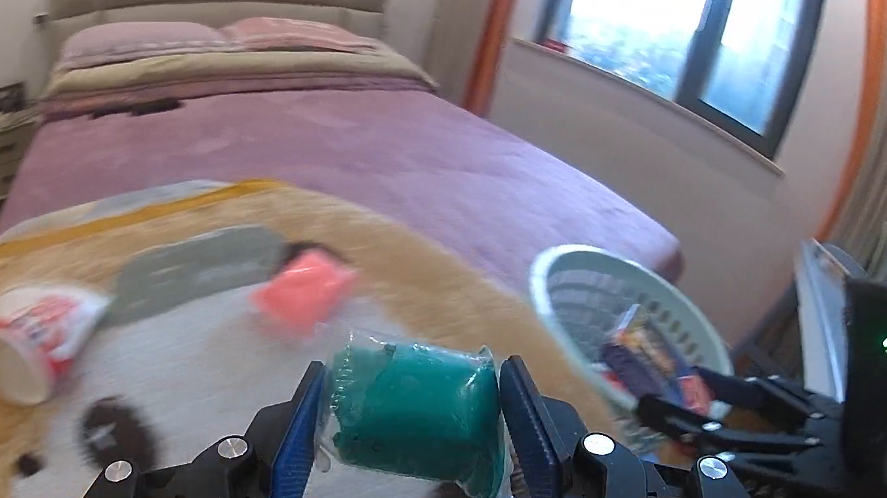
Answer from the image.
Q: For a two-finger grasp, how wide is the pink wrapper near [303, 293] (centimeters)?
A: 4.3 cm.
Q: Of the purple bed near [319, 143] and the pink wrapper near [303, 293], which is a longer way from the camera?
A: The purple bed.
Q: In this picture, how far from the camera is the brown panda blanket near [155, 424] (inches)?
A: 6.4 in.
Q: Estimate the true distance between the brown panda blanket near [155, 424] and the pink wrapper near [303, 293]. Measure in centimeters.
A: 11.6 cm.
